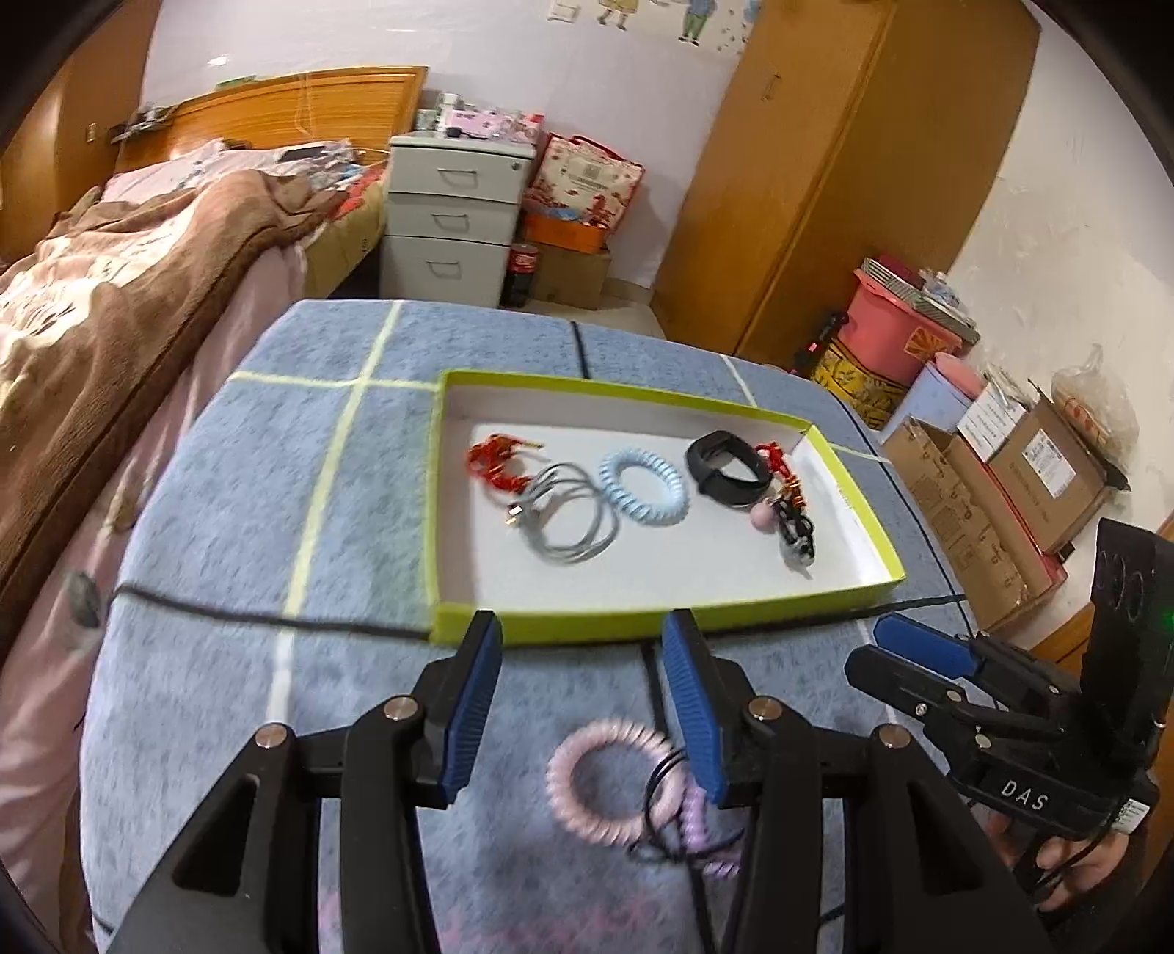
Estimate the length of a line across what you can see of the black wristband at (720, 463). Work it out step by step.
Physical size ≈ 5.3 cm
Edges: (698, 440), (755, 501)
Apparent size = √((755 - 698)² + (501 - 440)²) = 83 px
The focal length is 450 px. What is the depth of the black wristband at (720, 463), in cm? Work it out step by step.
Depth = focal length · physical size / apparent size = 450 · 5.3 / 83 = 28.7 cm
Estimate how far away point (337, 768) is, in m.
0.062
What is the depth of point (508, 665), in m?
0.175
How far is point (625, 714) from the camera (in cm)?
17.4
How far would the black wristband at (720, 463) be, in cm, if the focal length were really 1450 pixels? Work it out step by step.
Depth = focal length · physical size / apparent size = 1450 · 5.3 / 83 = 92.6 cm
